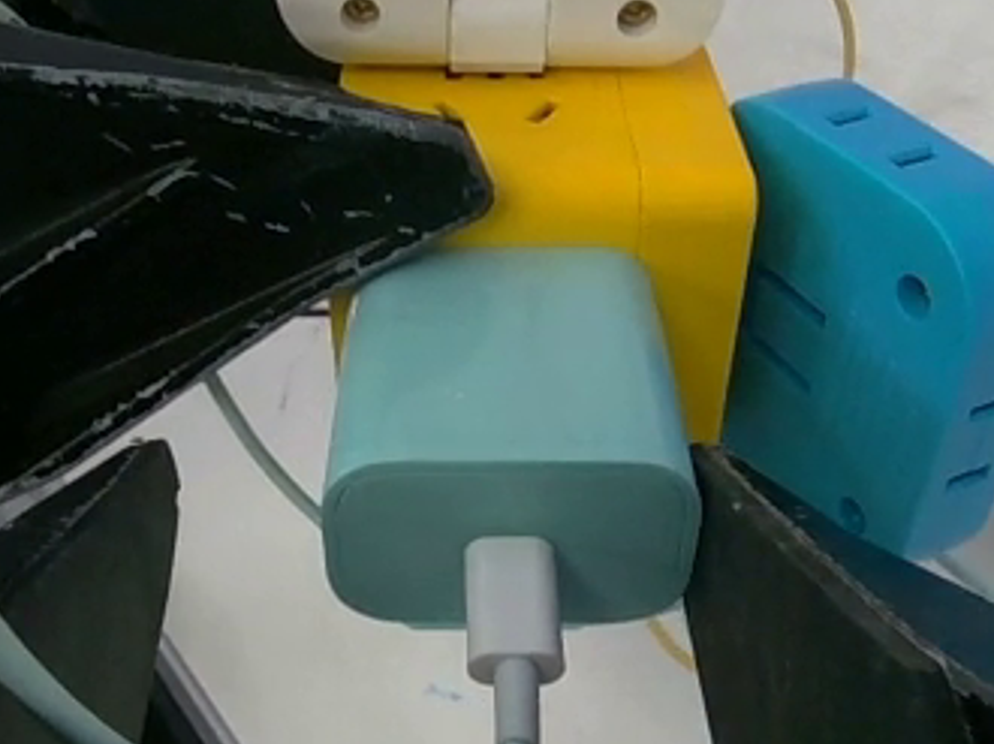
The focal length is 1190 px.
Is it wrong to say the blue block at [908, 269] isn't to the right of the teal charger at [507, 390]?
Yes.
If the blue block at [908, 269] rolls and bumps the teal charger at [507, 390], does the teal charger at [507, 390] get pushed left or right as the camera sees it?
Left.
